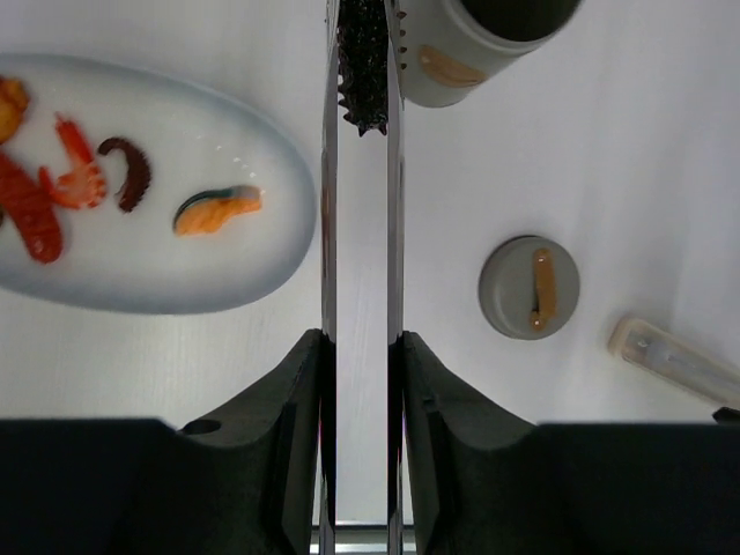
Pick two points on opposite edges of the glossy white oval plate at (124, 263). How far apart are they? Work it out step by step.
True span: about 19.1 cm
Edges: (147, 312), (161, 76)
Apparent span = sqrt((161 - 147)^2 + (312 - 76)^2) = 236 px
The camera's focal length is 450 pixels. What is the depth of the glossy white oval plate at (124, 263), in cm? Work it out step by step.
Depth = focal length * true span / apparent span = 450 * 19.1 / 236 = 36.4 cm
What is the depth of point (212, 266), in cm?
39.9
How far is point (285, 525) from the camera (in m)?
0.066
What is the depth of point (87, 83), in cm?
35.4
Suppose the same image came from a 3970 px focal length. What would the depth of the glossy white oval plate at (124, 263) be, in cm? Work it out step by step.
Depth = focal length * true span / apparent span = 3970 * 19.1 / 236 = 321.3 cm
